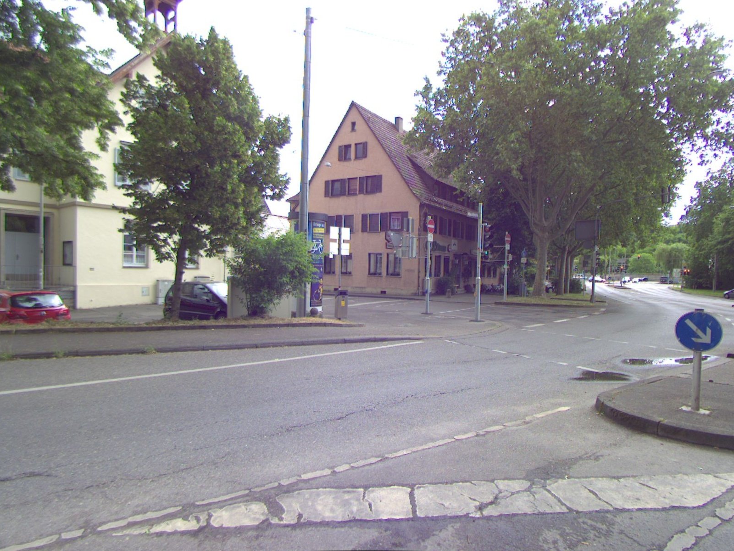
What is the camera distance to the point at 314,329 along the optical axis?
10.6m

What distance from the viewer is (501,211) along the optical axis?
33.3 meters

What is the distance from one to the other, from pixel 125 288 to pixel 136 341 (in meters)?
15.6

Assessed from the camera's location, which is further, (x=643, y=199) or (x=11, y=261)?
(x=643, y=199)

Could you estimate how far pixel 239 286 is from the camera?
13.6 m

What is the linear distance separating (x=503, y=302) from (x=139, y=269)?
19.0 metres

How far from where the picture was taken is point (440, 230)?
35.8 metres

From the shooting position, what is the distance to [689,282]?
238 ft

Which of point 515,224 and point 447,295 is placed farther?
point 515,224

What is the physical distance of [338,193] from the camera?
36156 millimetres

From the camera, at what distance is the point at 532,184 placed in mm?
31197

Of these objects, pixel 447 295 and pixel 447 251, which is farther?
pixel 447 251

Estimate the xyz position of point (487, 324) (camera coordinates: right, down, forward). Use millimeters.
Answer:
(3686, 1440, 13737)

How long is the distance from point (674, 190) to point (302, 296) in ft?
111

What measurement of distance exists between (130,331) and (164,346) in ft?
4.92

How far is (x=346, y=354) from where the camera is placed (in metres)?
8.47

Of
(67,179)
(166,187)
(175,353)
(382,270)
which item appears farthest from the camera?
(382,270)

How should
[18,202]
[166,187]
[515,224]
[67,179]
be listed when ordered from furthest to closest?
1. [515,224]
2. [18,202]
3. [67,179]
4. [166,187]

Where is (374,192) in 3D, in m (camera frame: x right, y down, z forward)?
(0.57, -6.02, 34.26)

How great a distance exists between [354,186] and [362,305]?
1531 centimetres

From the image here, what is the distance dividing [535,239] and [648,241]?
105 feet

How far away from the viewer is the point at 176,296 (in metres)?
11.8

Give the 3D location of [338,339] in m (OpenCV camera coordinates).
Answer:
(-0.63, 1.35, 9.94)
